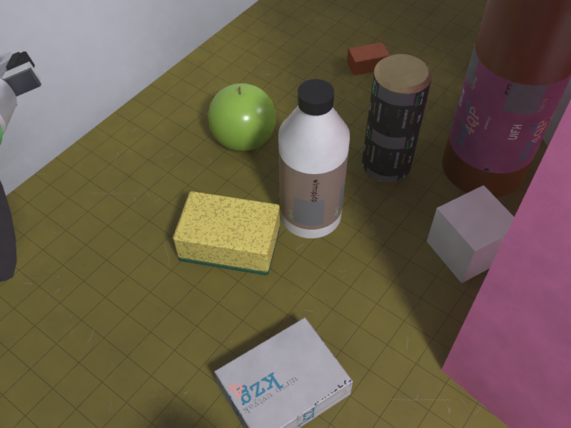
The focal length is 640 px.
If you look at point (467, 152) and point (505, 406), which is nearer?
point (505, 406)

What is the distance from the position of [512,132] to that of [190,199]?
0.307 meters

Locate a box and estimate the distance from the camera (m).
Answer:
(284, 380), 0.516 m

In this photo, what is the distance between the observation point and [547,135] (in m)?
0.704

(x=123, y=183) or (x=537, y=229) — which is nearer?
(x=537, y=229)

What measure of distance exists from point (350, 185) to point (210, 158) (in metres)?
0.156

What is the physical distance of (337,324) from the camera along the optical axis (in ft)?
1.899

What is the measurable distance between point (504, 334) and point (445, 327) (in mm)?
128

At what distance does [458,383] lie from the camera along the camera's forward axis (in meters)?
0.543

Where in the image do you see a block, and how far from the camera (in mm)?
(365, 58), 764 mm

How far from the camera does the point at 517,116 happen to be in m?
0.570

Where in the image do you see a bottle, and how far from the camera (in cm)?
(312, 162), 54.4 cm

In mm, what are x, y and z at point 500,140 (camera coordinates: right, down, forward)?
(201, -68, 597)

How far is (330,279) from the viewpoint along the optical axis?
608mm

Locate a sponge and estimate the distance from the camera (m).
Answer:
[228, 232], 0.591 m

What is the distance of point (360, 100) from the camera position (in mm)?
753

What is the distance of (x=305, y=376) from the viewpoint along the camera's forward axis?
518mm

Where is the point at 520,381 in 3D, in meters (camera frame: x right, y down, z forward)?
(0.173, 0.124, 0.470)

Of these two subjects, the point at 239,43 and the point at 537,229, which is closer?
the point at 537,229

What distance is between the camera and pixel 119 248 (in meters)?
0.630

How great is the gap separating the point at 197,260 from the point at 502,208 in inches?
11.44
